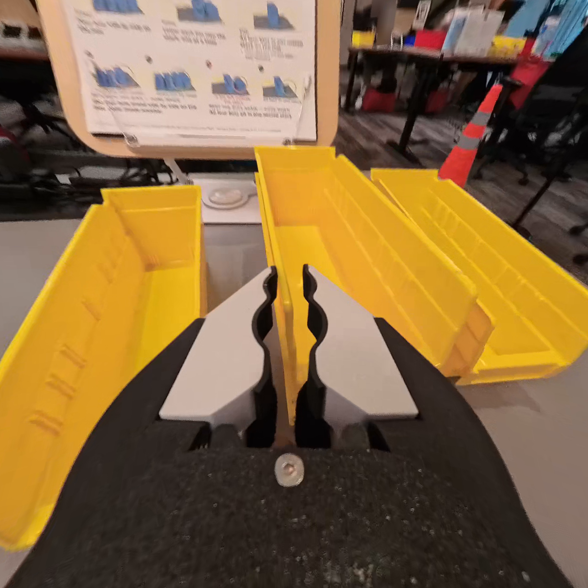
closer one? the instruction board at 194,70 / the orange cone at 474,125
The instruction board is the nearer one.

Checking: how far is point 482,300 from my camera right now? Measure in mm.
297 mm.

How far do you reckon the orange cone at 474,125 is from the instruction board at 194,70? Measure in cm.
Approximately 172.9 cm.

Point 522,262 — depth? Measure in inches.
Maybe 10.1 in.

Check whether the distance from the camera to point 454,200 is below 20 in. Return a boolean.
True

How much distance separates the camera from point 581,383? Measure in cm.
26.3 cm.

